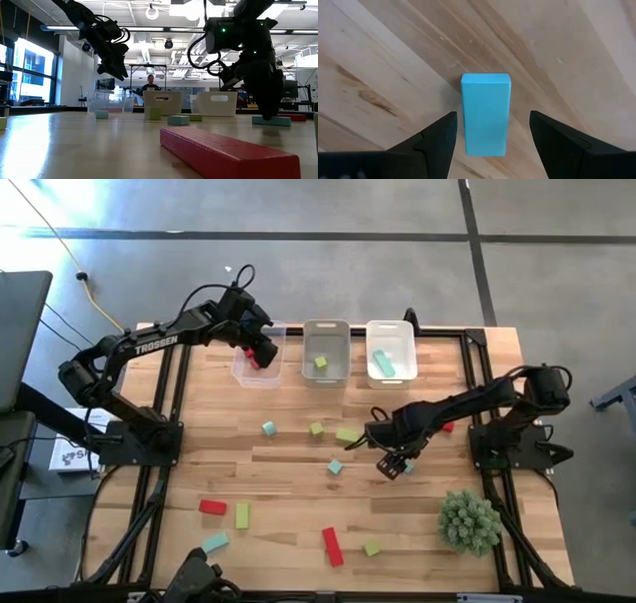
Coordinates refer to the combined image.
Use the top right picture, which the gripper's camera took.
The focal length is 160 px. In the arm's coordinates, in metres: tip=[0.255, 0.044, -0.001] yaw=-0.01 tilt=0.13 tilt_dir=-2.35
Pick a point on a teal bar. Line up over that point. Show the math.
Teal bar: at (485, 114)
Spot straight below the gripper: (495, 117)
Gap right in the image ≈ -0.007 m
Gap up in the image ≈ 0.006 m
Image right, in the arm's axes = (cos(yaw), sin(yaw)) = (cos(-0.01), sin(-0.01)) = (1.000, -0.010)
Image up, in the arm's axes = (-sin(yaw), cos(yaw)) = (0.010, 1.000)
Move = gap right × image right + gap up × image up = -0.007 × (1.000, -0.010) + 0.006 × (0.010, 1.000) = (-0.007, 0.006) m
Goal = tip + move = (0.255, 0.044) + (-0.007, 0.006) = (0.248, 0.050) m
Length of the move = √((-0.007)² + 0.006²) = 0.009 m
Lined up before moving (within 0.02 m)? 0.009 < 0.02, so yes
